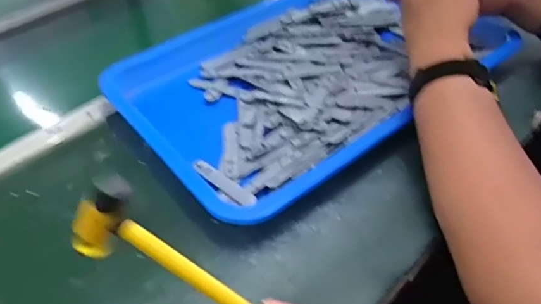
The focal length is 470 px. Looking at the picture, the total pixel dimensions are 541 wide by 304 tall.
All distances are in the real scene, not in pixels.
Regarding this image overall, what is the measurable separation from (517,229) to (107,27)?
1.245 m

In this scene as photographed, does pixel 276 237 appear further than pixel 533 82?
No

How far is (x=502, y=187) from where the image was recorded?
407 millimetres

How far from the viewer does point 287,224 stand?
0.460 m

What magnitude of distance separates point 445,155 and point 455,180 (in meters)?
0.026

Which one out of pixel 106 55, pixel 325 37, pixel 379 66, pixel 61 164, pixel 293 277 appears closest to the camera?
pixel 293 277

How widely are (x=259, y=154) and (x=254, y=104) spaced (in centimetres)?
8.5

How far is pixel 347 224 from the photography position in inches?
18.04

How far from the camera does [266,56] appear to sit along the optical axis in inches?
25.55

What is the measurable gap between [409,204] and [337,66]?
0.209 m

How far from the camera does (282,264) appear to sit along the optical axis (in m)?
0.428

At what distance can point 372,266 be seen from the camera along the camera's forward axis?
1.367 ft

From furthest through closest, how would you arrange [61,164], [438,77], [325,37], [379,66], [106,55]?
[106,55], [325,37], [379,66], [61,164], [438,77]

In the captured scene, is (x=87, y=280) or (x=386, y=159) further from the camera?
(x=386, y=159)

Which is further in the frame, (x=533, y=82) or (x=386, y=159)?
(x=533, y=82)

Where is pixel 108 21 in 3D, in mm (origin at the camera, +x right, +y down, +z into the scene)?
(-461, -372, 1340)

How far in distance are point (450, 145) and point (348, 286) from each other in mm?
161

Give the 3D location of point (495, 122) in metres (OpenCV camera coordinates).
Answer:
(0.209, -0.027, 0.438)

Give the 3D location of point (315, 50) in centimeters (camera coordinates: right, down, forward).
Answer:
(6.2, -13.9, 64.5)

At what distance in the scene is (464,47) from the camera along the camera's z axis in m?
0.469

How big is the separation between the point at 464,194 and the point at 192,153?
0.286m

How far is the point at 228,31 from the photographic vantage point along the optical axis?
0.706 m

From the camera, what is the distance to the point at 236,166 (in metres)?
0.506
